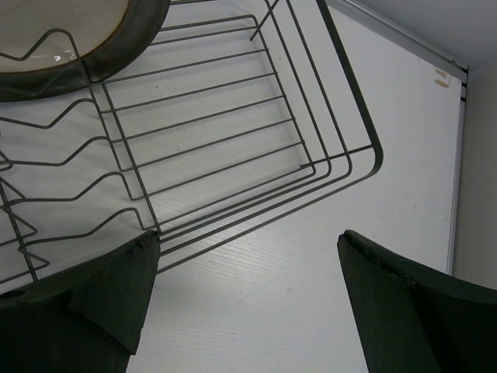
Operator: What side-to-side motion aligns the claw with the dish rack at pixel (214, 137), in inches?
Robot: 1.5 in to the left
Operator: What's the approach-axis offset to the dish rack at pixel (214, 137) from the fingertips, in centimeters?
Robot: 19.1 cm
